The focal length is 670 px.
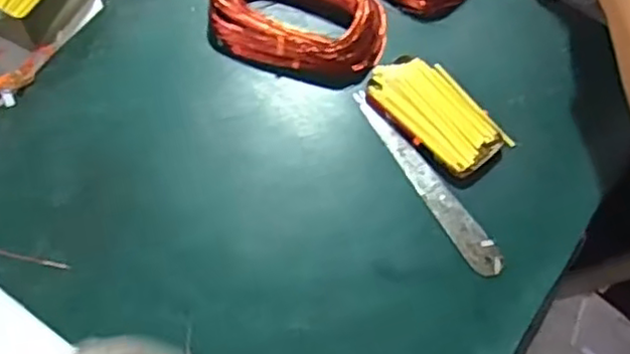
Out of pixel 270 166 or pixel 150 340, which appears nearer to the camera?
pixel 150 340

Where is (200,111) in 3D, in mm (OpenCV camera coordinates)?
(-119, -68, 689)

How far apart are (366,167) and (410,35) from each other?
7.42 inches

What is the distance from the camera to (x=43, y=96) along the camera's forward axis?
68.9 cm

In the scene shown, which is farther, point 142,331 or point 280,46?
point 280,46

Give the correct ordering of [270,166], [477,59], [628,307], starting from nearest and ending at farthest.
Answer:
[270,166] → [477,59] → [628,307]

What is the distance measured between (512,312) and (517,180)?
0.450 feet

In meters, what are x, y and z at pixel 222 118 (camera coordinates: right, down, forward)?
(-0.095, -0.061, 0.685)

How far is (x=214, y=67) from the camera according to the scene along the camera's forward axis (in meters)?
0.719

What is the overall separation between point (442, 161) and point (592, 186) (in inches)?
5.80

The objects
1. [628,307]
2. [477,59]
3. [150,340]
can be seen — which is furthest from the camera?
[628,307]

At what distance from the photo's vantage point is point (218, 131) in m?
0.676

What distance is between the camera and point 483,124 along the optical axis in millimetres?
690

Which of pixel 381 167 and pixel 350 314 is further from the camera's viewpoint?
pixel 381 167

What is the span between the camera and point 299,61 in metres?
0.712

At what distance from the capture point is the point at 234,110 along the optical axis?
691 millimetres

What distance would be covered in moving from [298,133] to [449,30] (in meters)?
0.228

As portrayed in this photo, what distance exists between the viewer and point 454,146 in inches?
26.45

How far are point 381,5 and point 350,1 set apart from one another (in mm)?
46

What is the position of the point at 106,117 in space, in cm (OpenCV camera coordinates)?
(-21.4, -6.1, 67.3)

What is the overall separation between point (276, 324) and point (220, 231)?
0.100 m

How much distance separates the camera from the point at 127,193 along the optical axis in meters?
0.629

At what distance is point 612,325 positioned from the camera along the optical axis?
1.414 meters
